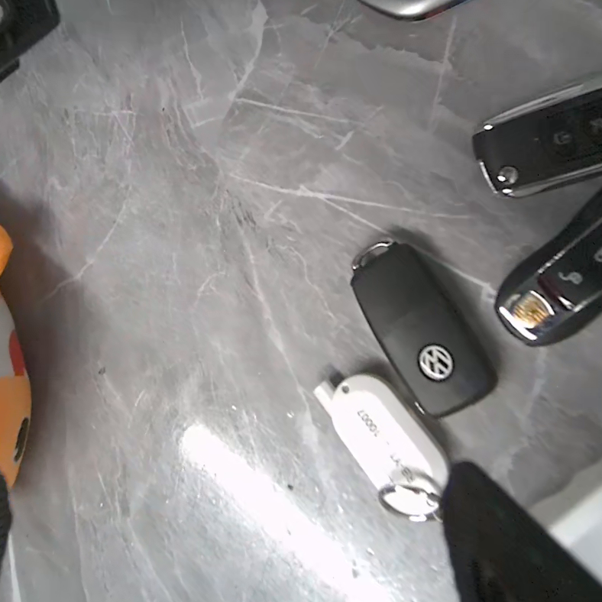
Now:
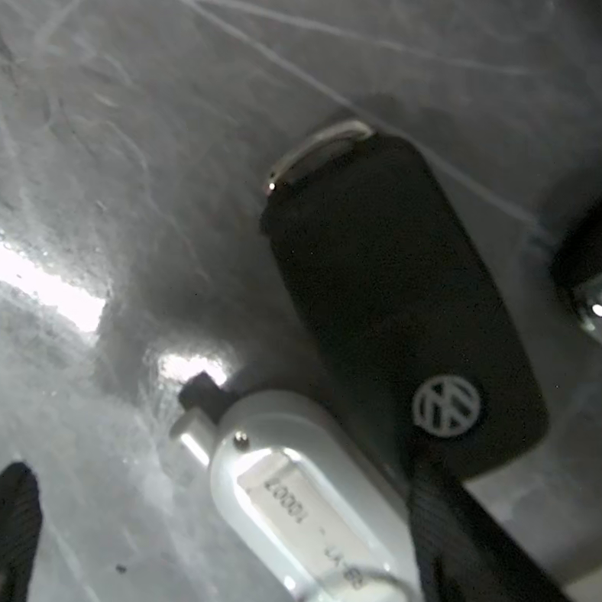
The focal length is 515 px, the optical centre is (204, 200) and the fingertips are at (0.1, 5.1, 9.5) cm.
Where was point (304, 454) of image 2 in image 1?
[376, 397]
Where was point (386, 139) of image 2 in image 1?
[400, 244]
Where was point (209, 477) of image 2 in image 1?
[330, 410]
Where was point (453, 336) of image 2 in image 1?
[434, 326]
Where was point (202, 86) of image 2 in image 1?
[328, 231]
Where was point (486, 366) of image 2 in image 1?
[452, 341]
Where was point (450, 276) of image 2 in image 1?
[428, 297]
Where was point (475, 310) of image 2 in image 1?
[443, 315]
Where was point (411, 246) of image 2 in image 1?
[409, 285]
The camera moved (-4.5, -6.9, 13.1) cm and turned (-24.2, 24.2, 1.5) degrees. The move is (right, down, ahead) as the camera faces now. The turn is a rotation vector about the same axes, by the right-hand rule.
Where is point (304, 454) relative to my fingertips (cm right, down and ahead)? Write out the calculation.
In image 1: (376, 397)
Lens distortion: small
With the camera's turn undone = (376, 397) rotated by (24.2, -24.2, -1.5) degrees = (148, 163)
Parallax in y = 163 - 454 = -291 px
Pixels from centre = 163 - 200 = -37 px
Depth = (focal length * move down - pixels from centre * move ahead) / parallax = (515 * (-6.9) - (-37) * 13.1) / (-291) = (-3553.5 - (-484.7)) / (-291) = -3068.8 / (-291) = 10.5 cm
Right of the camera ~ 2.0 cm
Down from the camera ~ 4.9 cm
Offset = (right, down, depth) - fingertips = (2.0, 4.9, 10.5) - (0.1, 5.1, 9.5) = (1.9, -0.2, 1.0) cm
Between the fingers? maybe
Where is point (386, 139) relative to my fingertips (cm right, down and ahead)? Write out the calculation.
In image 1: (400, 244)
Lens distortion: small
With the camera's turn undone = (400, 244) rotated by (24.2, -24.2, -1.5) degrees = (173, 18)
Parallax in x = 173 - 386 = -213 px
Pixels from centre = 173 - 204 = -31 px
Depth = (focal length * move right - pixels from centre * move ahead) / parallax = (515 * (-4.5) - (-31) * 13.1) / (-213) = (-2317.5 - (-406.1)) / (-213) = -1911.4 / (-213) = 9.0 cm
Right of the camera = (x - centre x) * depth / focal length = (386 - 204) * 9.0 / 515 = 3.2 cm
Down from the camera = (y - centre y) * depth / focal length = (139 - 200) * 9.0 / 515 = -1.1 cm
Offset = (right, down, depth) - fingertips = (3.2, -1.1, 9.0) - (0.1, 5.1, 9.5) = (3.1, -6.2, -0.5) cm
Between the fingers? no
